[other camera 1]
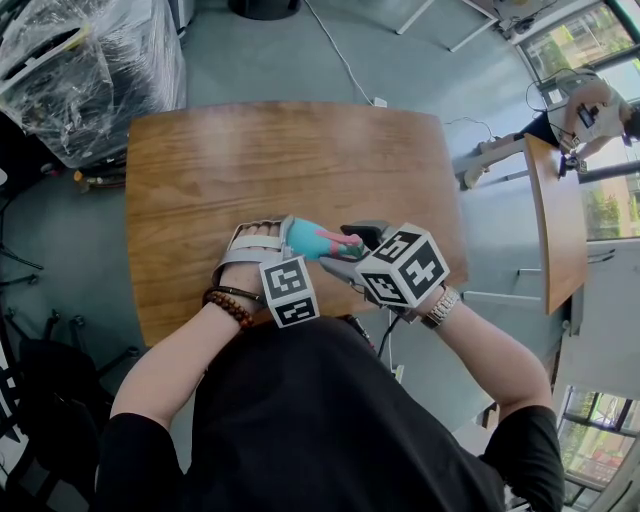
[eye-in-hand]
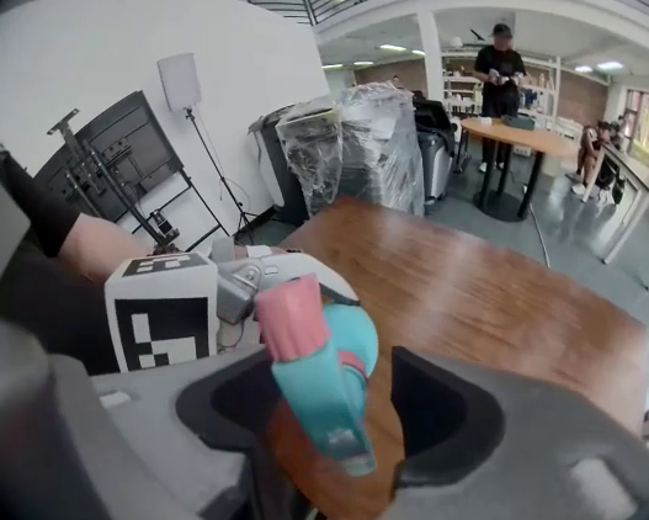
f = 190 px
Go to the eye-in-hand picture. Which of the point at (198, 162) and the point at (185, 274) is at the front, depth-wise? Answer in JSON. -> {"value": "point at (185, 274)"}
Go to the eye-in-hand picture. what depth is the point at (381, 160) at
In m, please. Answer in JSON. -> {"value_m": 0.70}
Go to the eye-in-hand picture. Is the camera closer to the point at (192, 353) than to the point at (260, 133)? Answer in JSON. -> {"value": true}
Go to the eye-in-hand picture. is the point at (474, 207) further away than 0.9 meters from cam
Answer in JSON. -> {"value": true}
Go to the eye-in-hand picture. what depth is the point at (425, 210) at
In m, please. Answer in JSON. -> {"value_m": 1.49}
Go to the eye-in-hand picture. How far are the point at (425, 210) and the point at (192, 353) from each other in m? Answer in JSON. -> {"value_m": 1.78}
